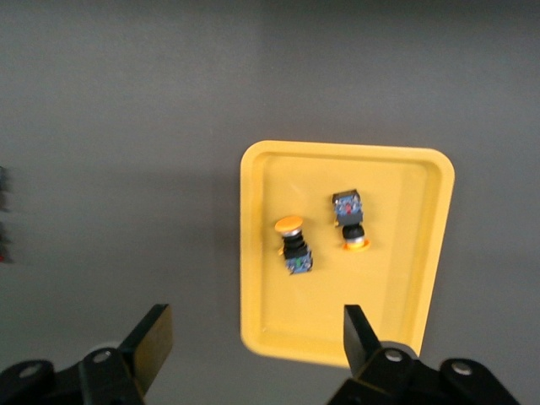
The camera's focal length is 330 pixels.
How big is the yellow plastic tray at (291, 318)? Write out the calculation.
True size ≈ 26.5 cm
Edge pixels: (240, 249), (437, 260)
Apparent size = √((437 − 240)² + (260 − 249)²) = 197 px
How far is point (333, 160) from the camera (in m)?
0.436
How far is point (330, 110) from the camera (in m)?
0.422
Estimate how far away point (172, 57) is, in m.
0.436
